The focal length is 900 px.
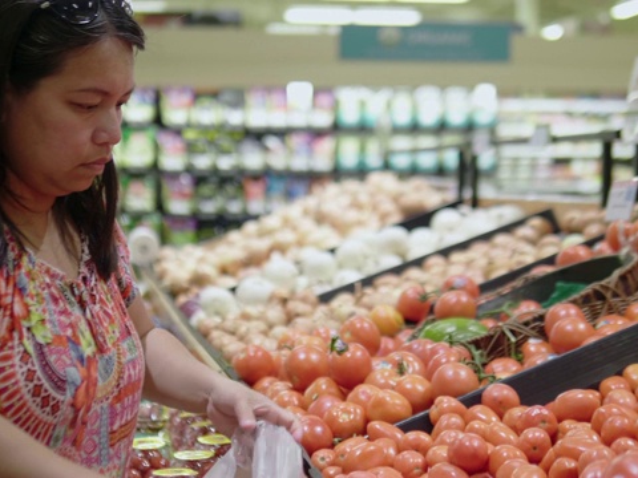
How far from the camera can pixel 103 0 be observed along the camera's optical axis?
53.7 inches

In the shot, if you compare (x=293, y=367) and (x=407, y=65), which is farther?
(x=407, y=65)

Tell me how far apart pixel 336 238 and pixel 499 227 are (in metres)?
1.18

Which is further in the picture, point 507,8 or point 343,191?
point 507,8

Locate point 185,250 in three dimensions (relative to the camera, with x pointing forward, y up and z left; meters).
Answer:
(5.58, -0.07, 0.82)

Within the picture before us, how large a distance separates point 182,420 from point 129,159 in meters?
7.65

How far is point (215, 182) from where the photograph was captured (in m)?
9.91

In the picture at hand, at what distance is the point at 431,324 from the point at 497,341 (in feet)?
1.14

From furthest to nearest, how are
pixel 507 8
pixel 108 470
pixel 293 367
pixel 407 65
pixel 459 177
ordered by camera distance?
pixel 507 8 → pixel 407 65 → pixel 459 177 → pixel 293 367 → pixel 108 470

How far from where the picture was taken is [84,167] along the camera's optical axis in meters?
1.37

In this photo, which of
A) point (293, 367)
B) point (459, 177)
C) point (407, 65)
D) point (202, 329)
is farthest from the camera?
point (407, 65)

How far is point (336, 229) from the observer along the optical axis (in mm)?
5632

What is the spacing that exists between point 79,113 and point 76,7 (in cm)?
15

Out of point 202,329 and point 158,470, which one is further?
point 202,329

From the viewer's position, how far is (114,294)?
5.22 ft

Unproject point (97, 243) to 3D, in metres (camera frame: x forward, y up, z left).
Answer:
(1.57, -0.01, 0.38)

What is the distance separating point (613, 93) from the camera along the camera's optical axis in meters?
11.4

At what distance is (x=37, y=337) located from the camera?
1299 mm

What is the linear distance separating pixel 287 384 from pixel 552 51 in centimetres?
839

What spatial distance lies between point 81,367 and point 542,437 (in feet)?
3.11

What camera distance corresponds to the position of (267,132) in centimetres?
1002

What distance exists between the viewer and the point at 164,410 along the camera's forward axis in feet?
8.42

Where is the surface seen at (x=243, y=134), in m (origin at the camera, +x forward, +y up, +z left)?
(10.00, 1.16, 0.83)
